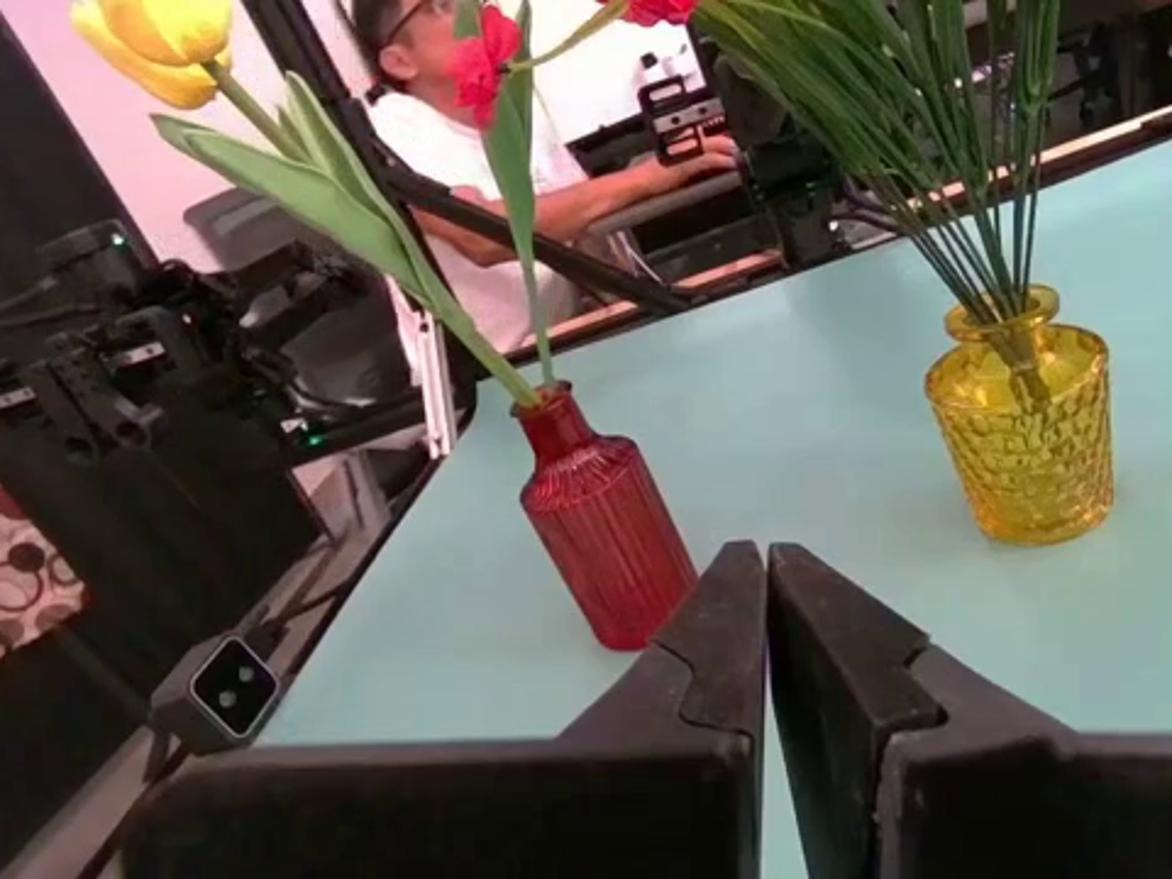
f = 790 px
<question>Width across the yellow vase at (1016, 387), please. [mm]</question>
<answer>65 millimeters wide.</answer>
<question>So how far is the red vase at (594, 504) from the yellow vase at (1016, 387) in mm?</question>
<answer>Roughly 179 millimeters.</answer>
